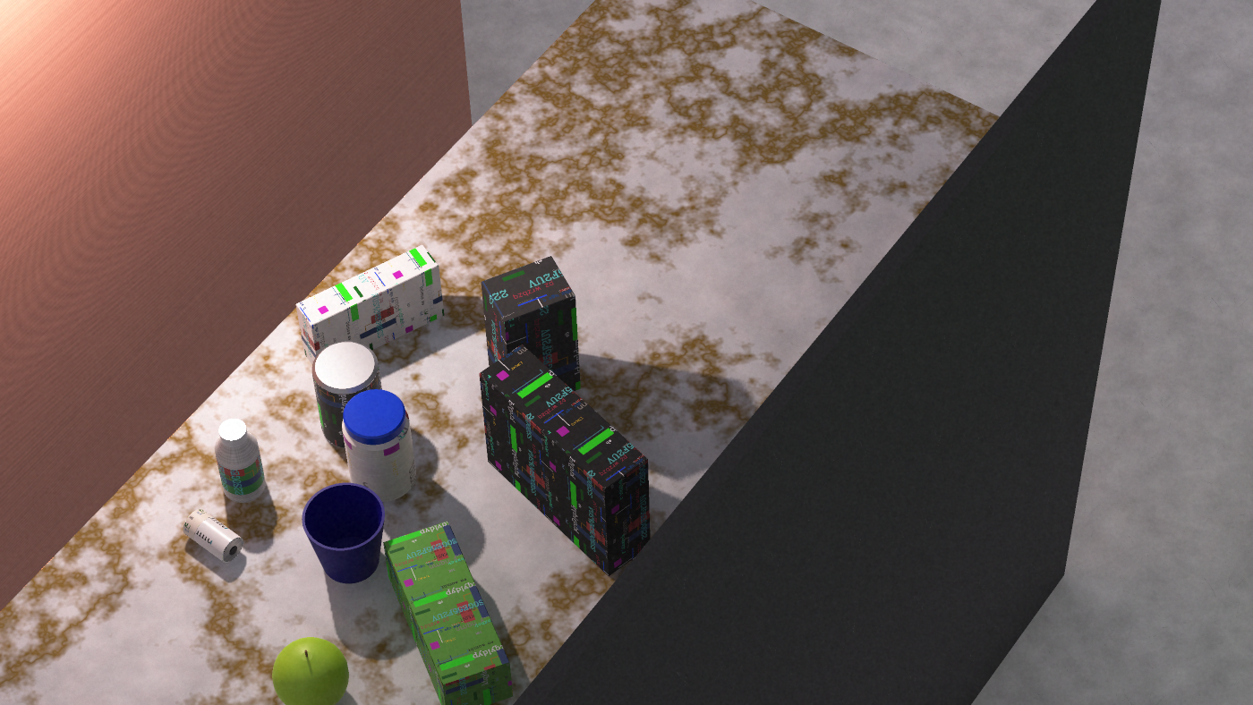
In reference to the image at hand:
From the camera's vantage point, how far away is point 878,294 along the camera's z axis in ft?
9.655

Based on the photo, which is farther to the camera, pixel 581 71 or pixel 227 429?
pixel 581 71

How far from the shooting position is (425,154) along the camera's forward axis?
427.7 centimetres

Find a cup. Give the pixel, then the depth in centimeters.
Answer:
[345,530], 323.1 centimeters

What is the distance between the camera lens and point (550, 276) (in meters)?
3.251

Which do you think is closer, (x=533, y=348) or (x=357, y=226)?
(x=533, y=348)

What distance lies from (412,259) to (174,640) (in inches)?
20.61

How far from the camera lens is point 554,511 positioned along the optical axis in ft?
10.576

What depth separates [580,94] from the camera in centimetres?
365.3

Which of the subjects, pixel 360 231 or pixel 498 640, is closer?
pixel 498 640

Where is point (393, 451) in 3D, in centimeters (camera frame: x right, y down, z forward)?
(-25.4, 10.8, 320.0)

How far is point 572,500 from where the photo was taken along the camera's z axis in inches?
124.57

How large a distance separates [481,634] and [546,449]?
0.213m

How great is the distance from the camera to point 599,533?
10.351ft

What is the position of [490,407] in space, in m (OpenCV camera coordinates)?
(-0.149, 0.060, 3.206)

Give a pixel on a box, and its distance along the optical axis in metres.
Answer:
[447,617], 3.093 metres

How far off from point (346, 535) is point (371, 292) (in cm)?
29.1

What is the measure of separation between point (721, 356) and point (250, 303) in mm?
905

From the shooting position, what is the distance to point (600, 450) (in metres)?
3.107
